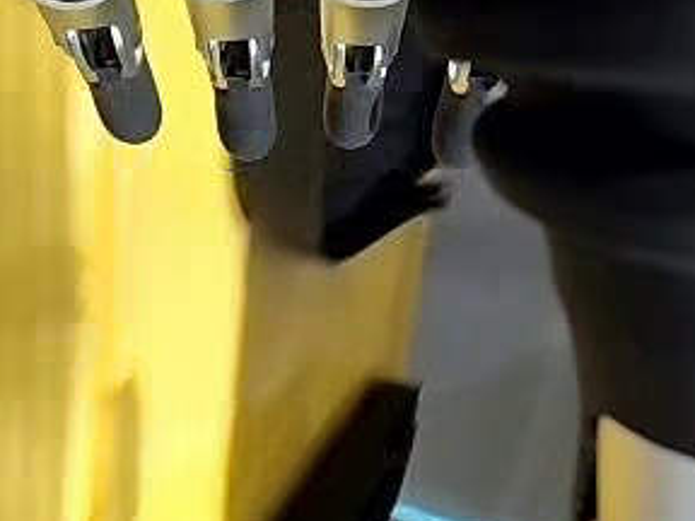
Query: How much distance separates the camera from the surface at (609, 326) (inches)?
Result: 2.6 inches.
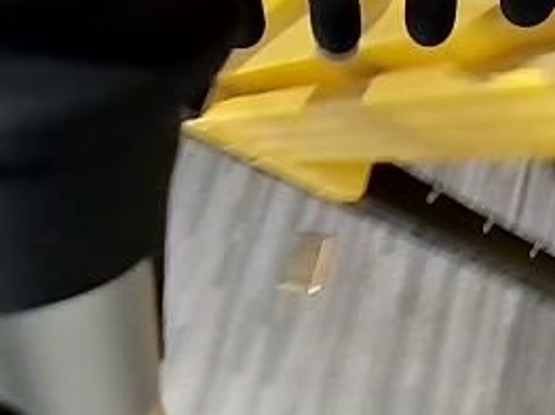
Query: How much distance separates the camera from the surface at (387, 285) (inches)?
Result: 42.1 inches.
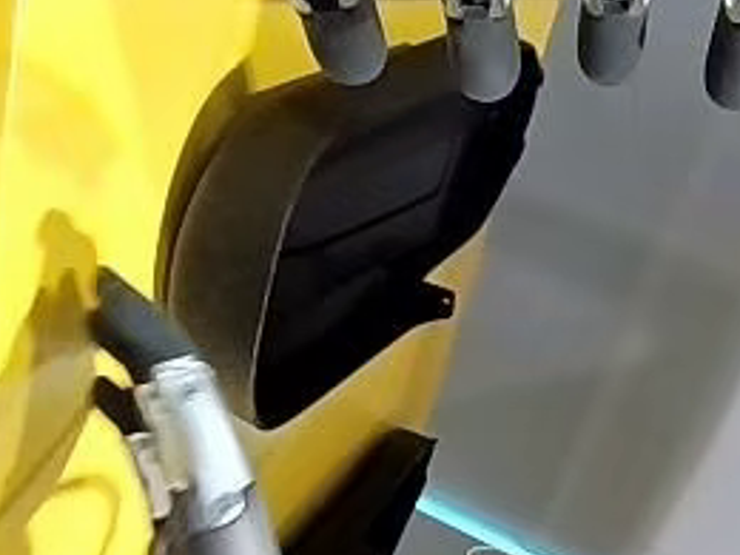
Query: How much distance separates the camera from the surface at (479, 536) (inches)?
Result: 37.1 inches.
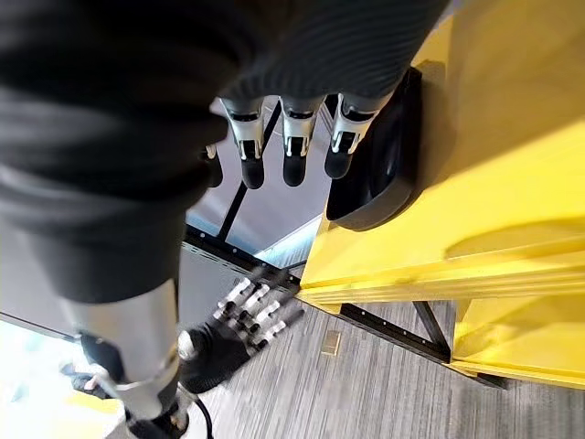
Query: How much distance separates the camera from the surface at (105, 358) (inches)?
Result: 3.3 inches.
